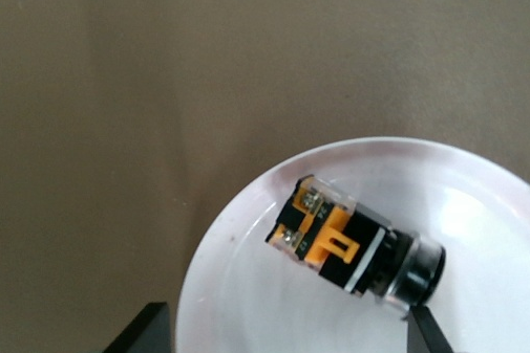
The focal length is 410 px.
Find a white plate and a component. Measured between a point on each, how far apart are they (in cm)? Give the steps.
White plate: at (276, 344), depth ≈ 19.0 cm
Component: at (324, 229), depth ≈ 15.2 cm
Difference across the image ≈ 6.4 cm
Depth difference = 19.0 - 15.2 = 3.8 cm
Total distance = √(difference across the image² + depth difference²) = √(6.4² + 3.8²) = 7.4 cm
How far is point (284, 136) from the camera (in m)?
0.192
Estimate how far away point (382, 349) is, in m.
0.184
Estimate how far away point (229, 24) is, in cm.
19.3
